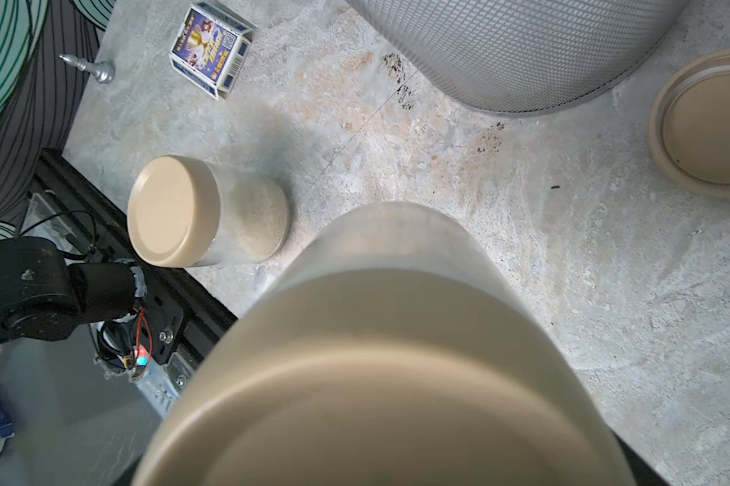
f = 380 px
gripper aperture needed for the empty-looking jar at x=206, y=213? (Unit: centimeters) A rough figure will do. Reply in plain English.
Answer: About 8 cm across.
